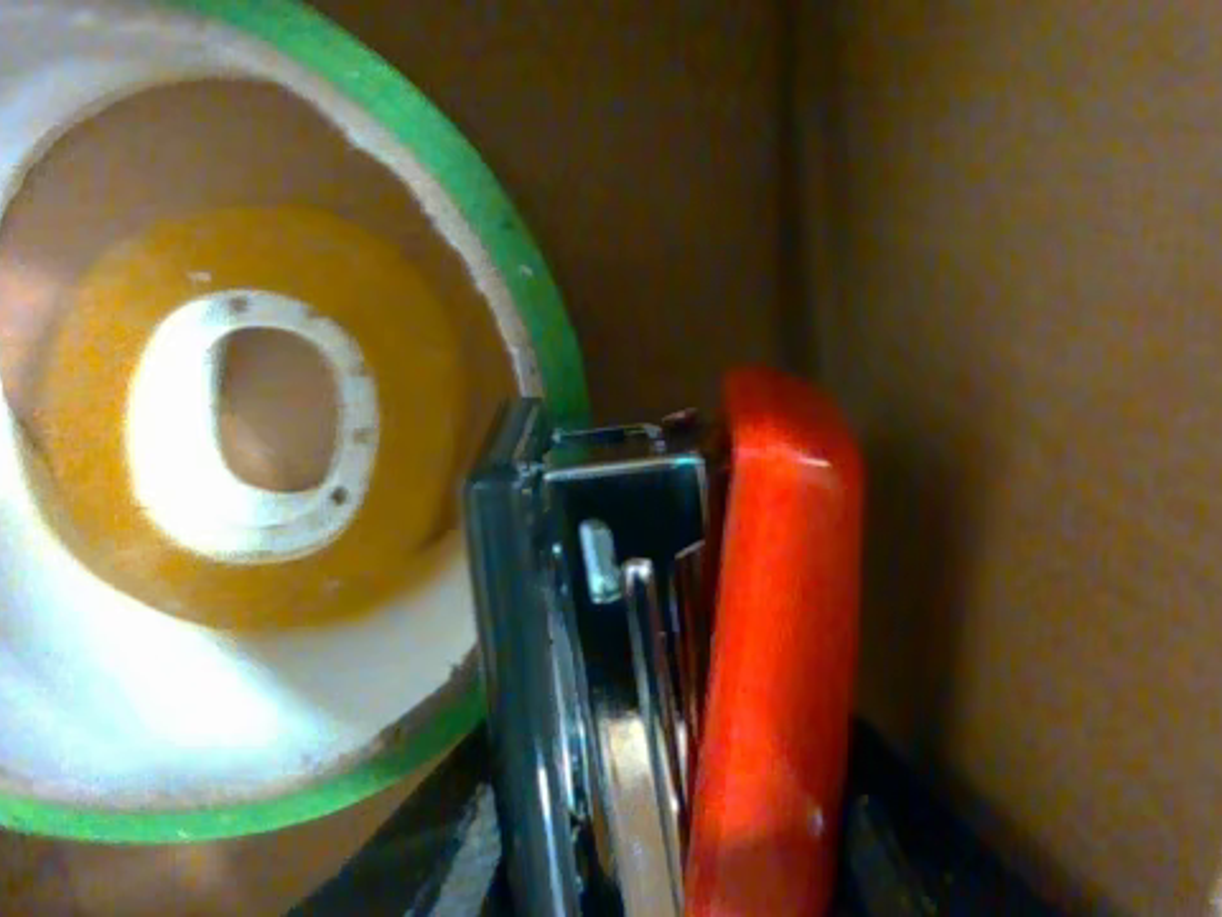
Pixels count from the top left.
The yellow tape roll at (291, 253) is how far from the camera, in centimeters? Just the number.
11.2

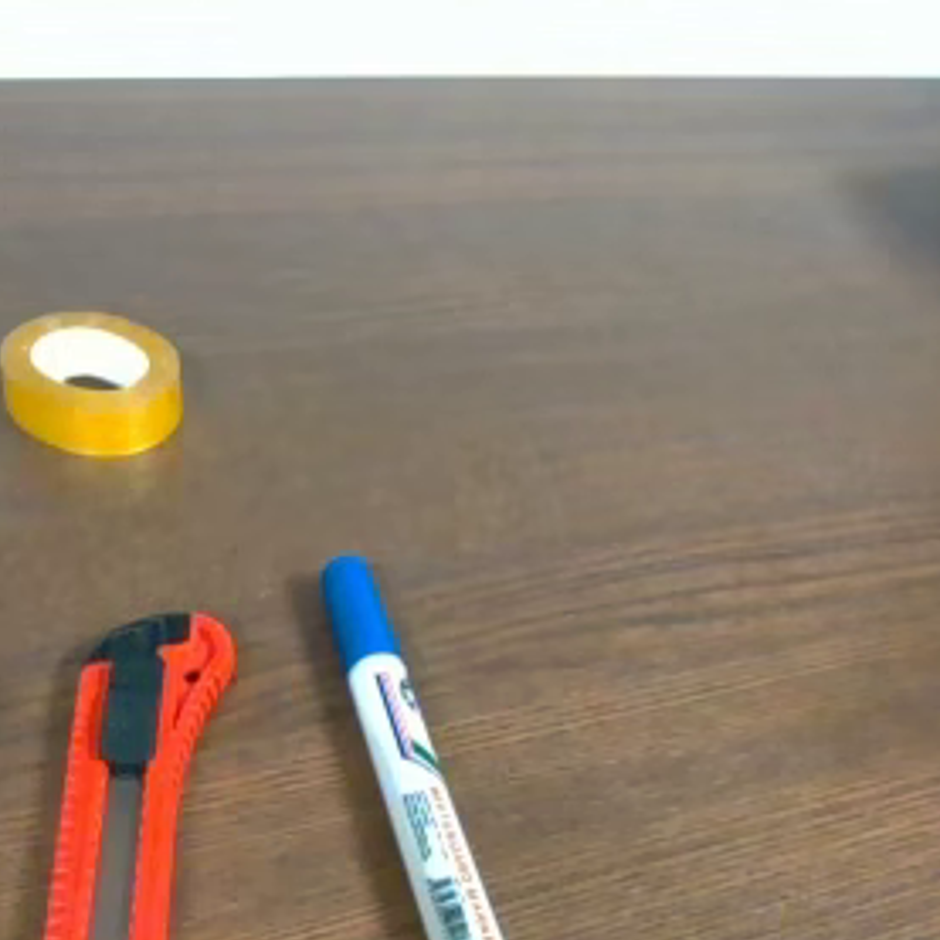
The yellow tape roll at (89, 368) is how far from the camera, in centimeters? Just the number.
36.4

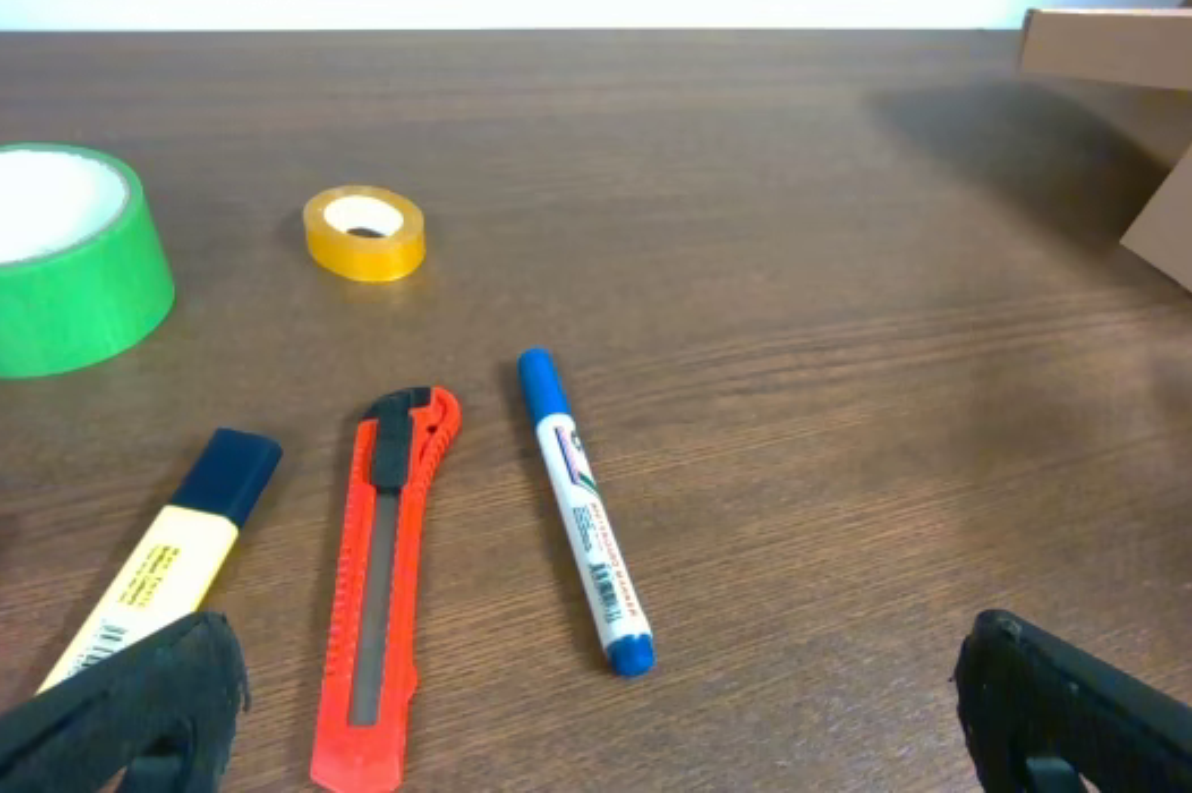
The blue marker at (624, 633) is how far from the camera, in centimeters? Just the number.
22.7

